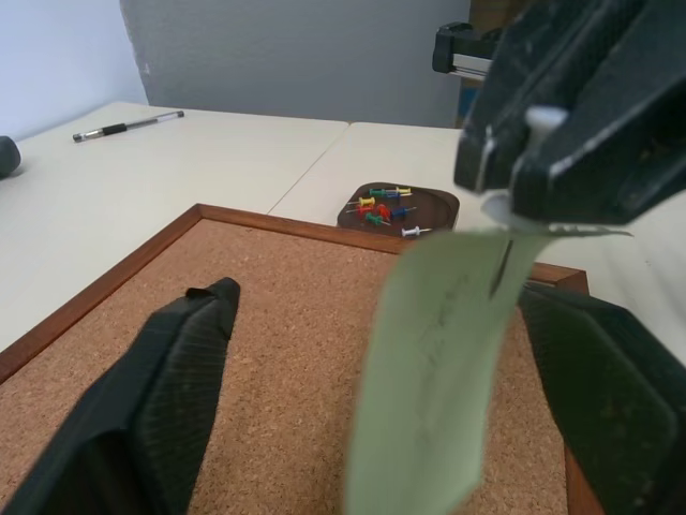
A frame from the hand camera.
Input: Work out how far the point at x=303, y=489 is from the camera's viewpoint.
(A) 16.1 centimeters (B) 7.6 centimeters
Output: A
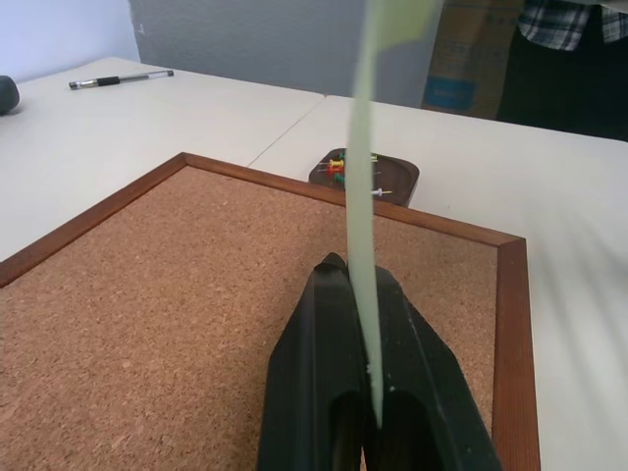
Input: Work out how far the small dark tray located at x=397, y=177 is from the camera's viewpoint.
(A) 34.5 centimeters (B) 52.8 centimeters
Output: A
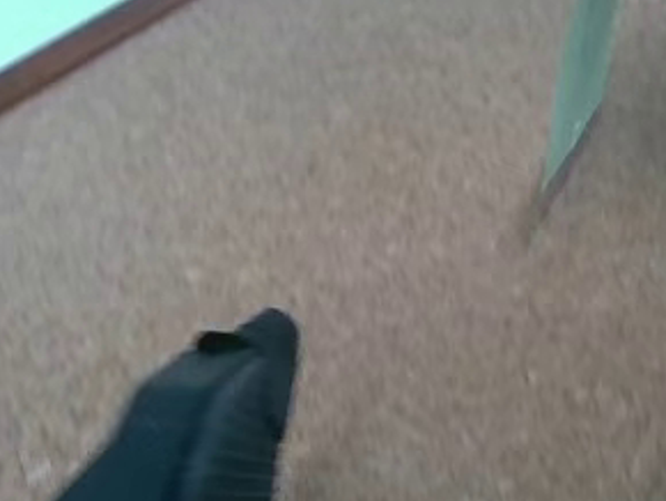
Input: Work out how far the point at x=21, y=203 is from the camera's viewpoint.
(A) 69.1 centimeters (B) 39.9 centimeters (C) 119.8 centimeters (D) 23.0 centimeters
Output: D
